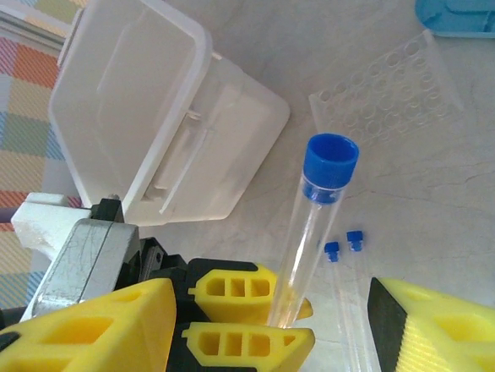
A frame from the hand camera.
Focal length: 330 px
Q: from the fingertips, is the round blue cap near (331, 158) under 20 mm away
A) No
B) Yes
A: A)
